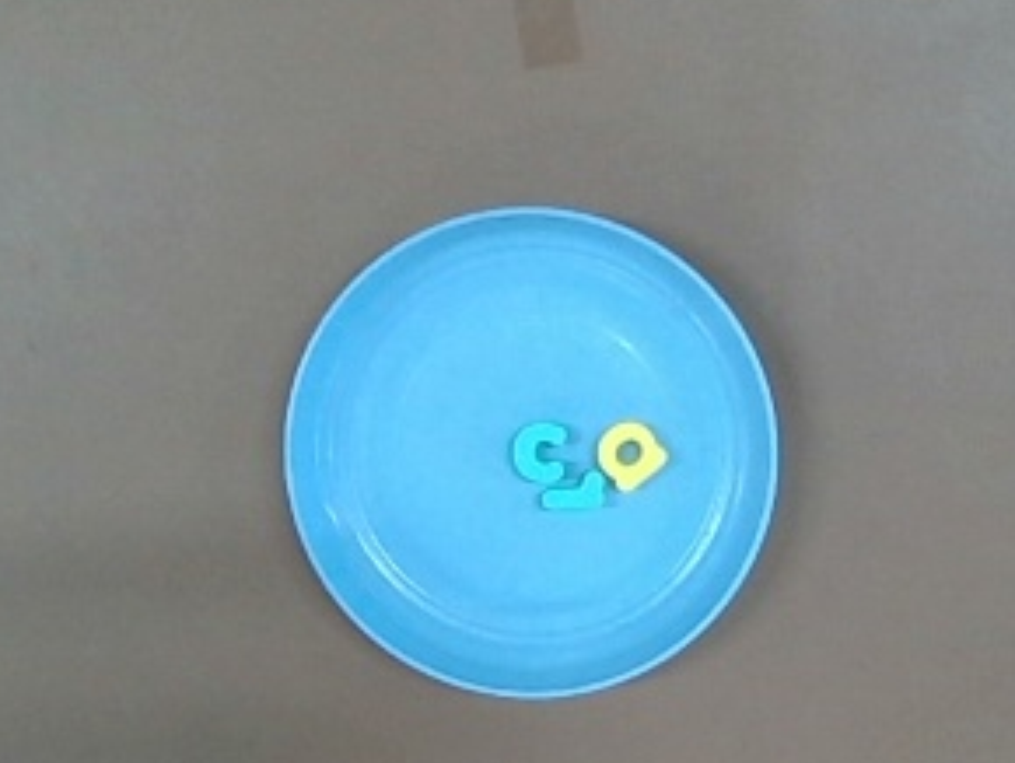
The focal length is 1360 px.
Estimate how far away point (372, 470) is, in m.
0.558
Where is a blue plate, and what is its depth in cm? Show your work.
Location: (449, 575)
Edges: (285, 453), (778, 453)
Size in pixels = 778 - 285 = 493 px
True size ≈ 19.7 cm
Distance = focal length × true size / size in pixels = 1360 × 19.7 / 493 = 54.3 cm
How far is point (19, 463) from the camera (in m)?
0.572
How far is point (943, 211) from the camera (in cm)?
54.4
